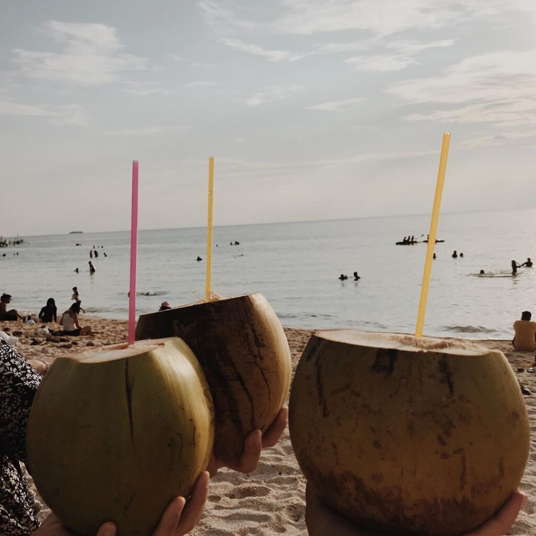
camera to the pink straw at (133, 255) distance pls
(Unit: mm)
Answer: 635
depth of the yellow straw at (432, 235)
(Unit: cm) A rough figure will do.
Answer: 63
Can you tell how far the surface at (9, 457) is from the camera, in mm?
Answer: 801
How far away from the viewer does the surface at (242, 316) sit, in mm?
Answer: 661
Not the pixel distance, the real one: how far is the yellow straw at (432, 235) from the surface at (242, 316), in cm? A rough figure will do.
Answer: 16
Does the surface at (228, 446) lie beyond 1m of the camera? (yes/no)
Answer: No.
